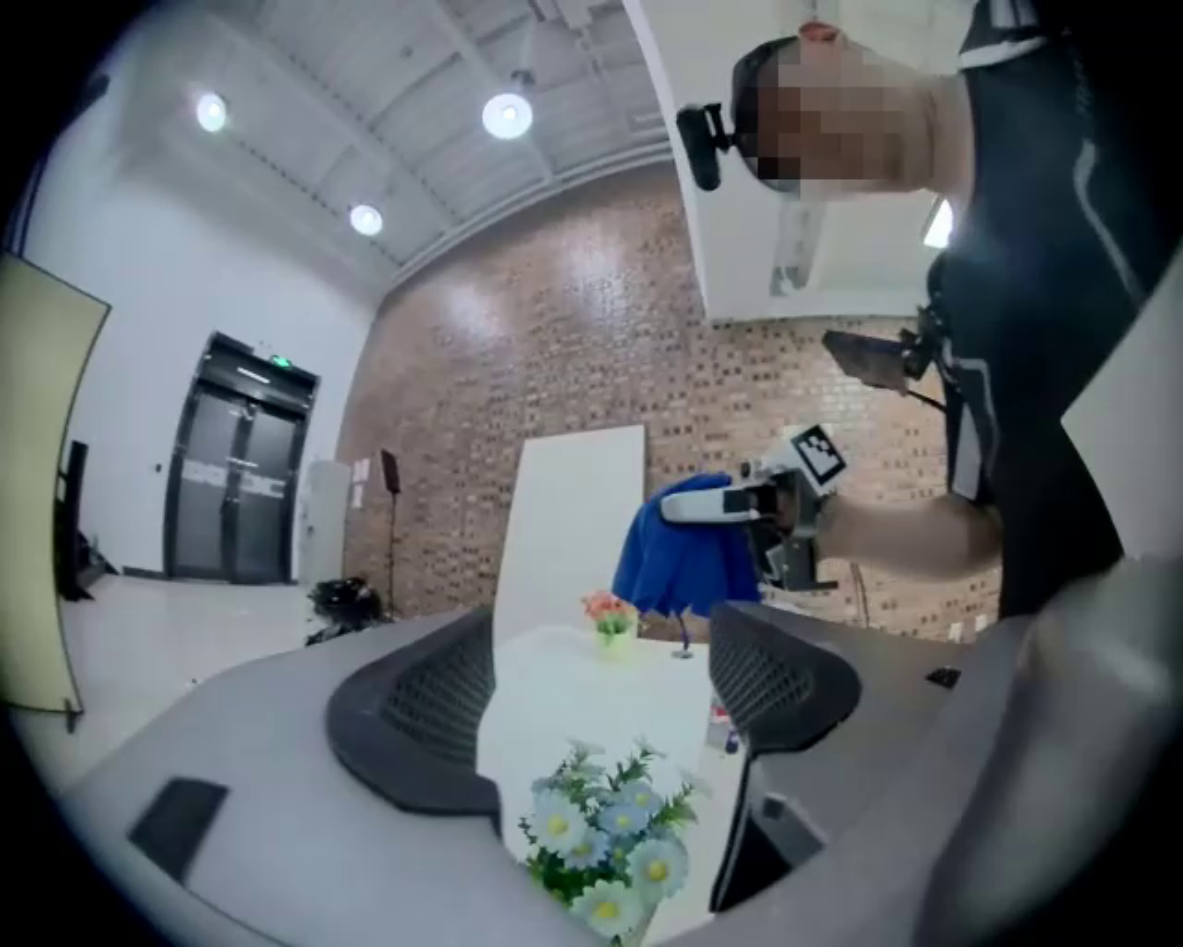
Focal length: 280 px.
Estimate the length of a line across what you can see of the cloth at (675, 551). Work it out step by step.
Physical size ≈ 13.1 cm
Edge pixels: (618, 567), (743, 534)
Size in pixels = √((743 - 618)² + (567 - 534)²) = 129 px
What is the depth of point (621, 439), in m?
1.780
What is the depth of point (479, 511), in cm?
214.8
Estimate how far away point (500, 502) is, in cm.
209.0
